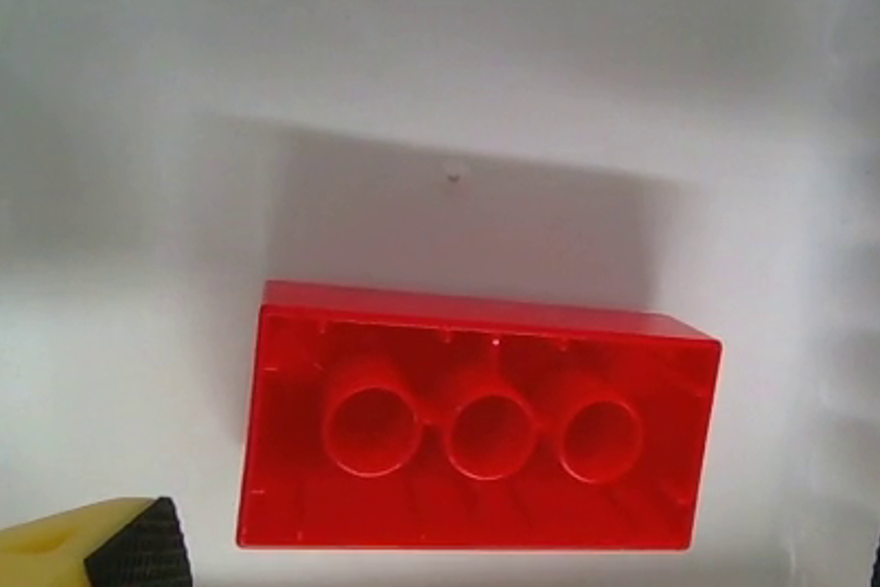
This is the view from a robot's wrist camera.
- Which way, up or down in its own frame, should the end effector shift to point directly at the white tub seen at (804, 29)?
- Up.
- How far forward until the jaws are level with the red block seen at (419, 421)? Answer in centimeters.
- 1.9 cm.
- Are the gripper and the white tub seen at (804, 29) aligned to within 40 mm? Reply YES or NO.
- NO.
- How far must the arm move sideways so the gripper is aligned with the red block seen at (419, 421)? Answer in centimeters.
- 1.4 cm left.
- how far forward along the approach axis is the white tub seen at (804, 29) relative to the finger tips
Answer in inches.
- 2.9 in.
